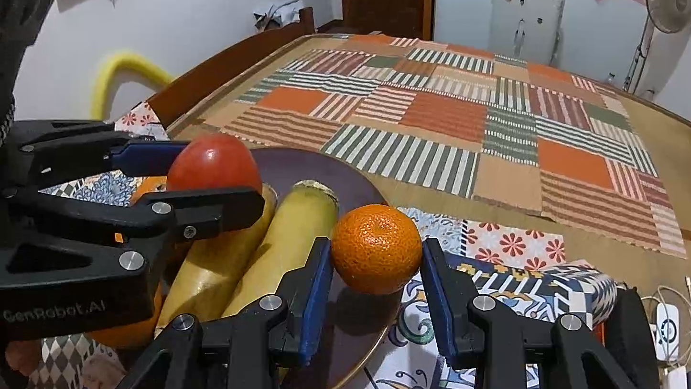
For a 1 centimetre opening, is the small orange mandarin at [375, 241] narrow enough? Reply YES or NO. NO.
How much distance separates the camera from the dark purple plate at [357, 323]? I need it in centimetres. About 12.6 centimetres.
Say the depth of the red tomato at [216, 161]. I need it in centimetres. About 11.1 centimetres.
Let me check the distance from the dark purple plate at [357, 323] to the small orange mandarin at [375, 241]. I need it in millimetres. About 50 millimetres.
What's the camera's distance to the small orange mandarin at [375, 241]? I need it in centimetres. About 10.5 centimetres.
